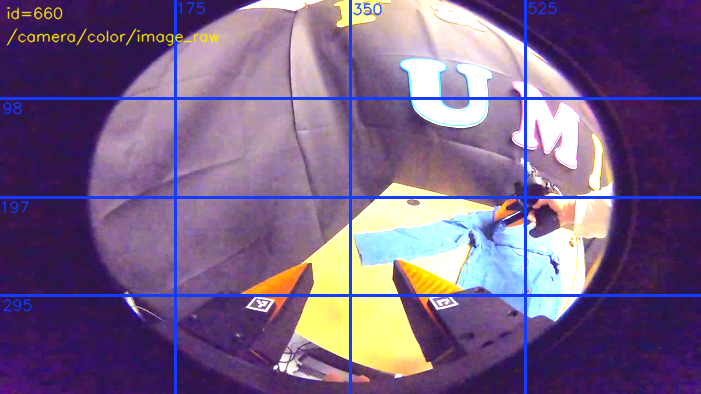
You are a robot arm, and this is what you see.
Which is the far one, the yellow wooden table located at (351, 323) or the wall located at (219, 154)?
the wall
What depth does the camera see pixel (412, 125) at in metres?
0.582m
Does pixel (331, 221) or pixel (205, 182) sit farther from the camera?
pixel (331, 221)
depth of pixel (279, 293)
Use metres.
0.088m
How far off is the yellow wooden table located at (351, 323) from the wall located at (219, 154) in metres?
0.651m
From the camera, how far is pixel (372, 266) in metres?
0.388m
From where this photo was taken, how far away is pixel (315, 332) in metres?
0.234m
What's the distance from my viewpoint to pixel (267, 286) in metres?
0.095m
